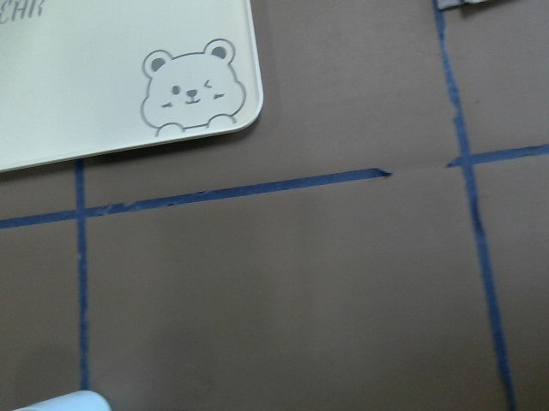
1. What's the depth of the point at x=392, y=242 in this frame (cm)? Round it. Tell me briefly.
About 39 centimeters from the camera.
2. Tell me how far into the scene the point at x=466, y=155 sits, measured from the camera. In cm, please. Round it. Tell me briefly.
39 centimeters or so.
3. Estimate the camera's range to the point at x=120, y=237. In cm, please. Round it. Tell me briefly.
Roughly 41 centimeters from the viewpoint.
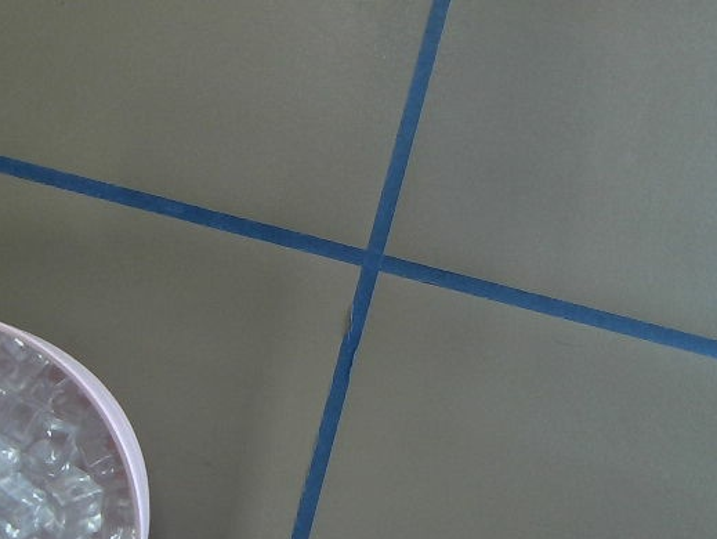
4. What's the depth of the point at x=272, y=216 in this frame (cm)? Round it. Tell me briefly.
About 38 centimeters from the camera.
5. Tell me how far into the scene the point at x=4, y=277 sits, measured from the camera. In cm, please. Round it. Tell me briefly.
37 centimeters or so.
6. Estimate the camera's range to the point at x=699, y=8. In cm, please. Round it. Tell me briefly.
Roughly 39 centimeters from the viewpoint.
